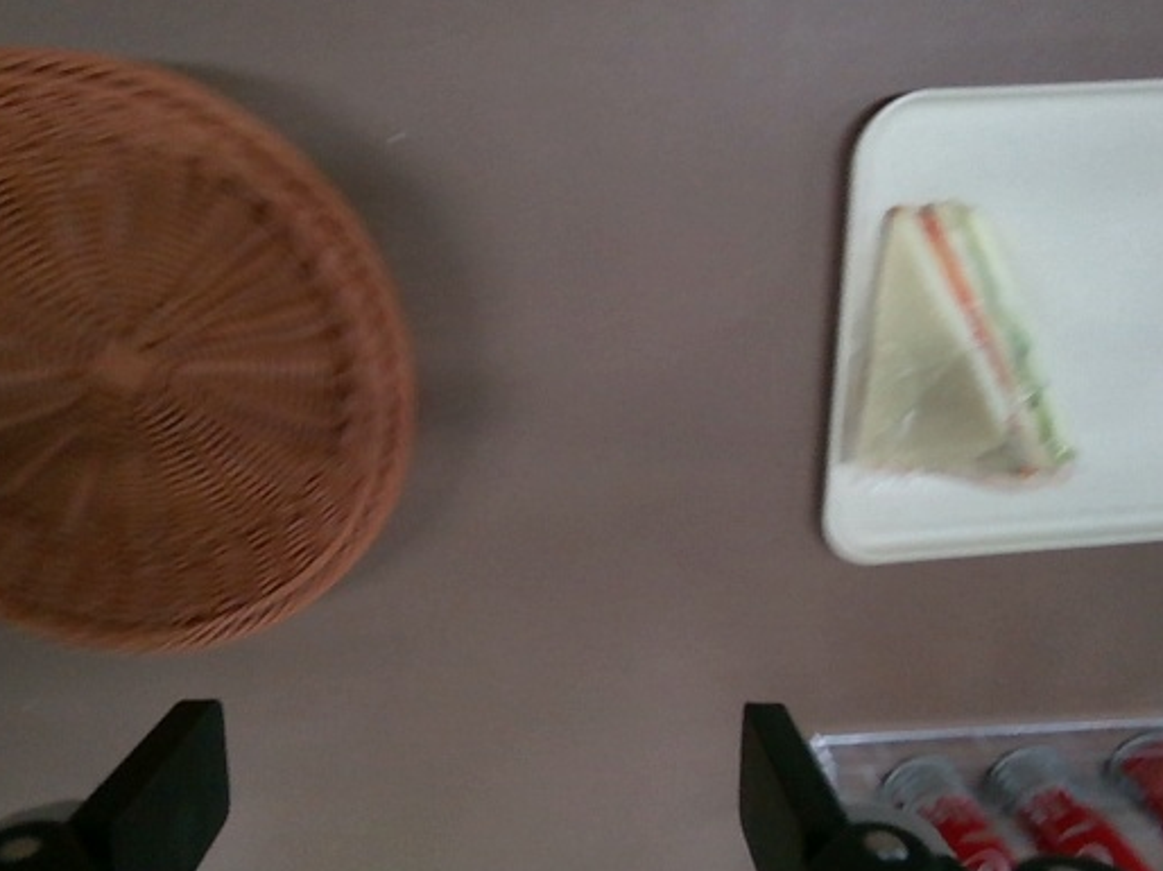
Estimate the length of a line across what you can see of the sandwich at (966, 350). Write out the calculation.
True size ≈ 15.0 cm
Edge pixels: (955, 477), (979, 215)
Size in pixels = sqrt((979 - 955)^2 + (477 - 215)^2) = 263 px
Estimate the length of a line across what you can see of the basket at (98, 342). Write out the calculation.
True size ≈ 28.7 cm
Edge pixels: (119, 62), (119, 648)
Size in pixels = 648 - 62 = 586 px
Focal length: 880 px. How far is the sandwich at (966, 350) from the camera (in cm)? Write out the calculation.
Distance = focal length * true size / size in pixels = 880 * 15.0 / 263 = 50.2 cm
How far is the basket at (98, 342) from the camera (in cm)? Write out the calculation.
Distance = focal length * true size / size in pixels = 880 * 28.7 / 586 = 43.1 cm
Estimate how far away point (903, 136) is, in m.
0.44
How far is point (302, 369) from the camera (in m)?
0.45
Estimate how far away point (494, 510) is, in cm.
50.5
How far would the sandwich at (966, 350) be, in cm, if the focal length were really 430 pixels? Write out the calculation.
Distance = focal length * true size / size in pixels = 430 * 15.0 / 263 = 24.5 cm
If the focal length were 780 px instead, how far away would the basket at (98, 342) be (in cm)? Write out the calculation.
Distance = focal length * true size / size in pixels = 780 * 28.7 / 586 = 38.2 cm
